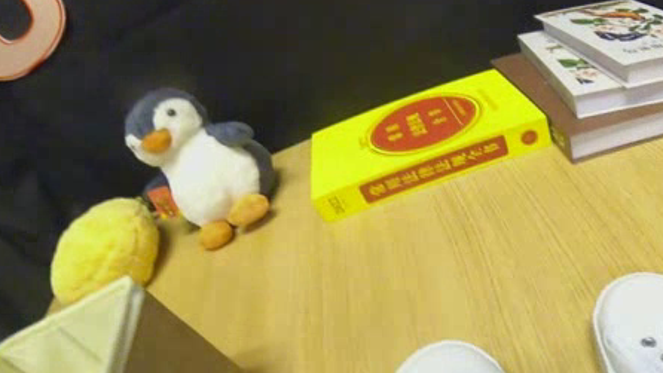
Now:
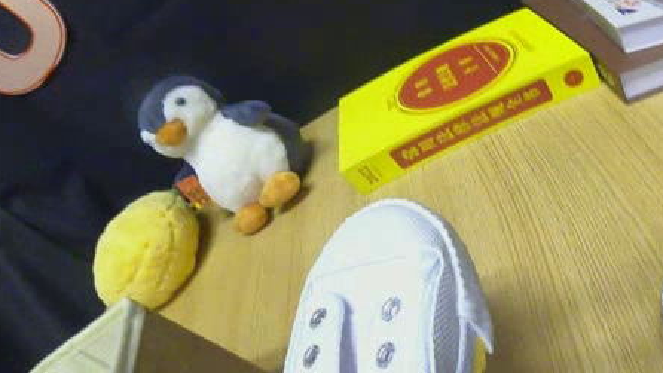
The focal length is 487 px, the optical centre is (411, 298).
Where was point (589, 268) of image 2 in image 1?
[530, 295]
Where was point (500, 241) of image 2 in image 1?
[454, 271]
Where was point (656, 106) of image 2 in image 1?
[597, 166]
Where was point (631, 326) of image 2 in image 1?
[564, 340]
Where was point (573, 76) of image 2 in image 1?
[528, 136]
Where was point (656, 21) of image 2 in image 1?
[608, 92]
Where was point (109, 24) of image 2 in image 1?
[107, 25]
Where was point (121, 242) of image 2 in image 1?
[85, 241]
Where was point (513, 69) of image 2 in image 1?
[477, 124]
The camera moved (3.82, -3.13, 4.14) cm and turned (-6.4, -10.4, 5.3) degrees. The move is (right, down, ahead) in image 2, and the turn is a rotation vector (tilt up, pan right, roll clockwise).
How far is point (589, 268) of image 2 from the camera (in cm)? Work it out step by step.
Match in image 1: (530, 295)
Lens distortion: too large to triangulate
Depth by eye ≈ 29.7 cm
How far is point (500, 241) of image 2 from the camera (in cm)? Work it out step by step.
Match in image 1: (454, 271)
Lens distortion: too large to triangulate
Depth by eye ≈ 34.7 cm
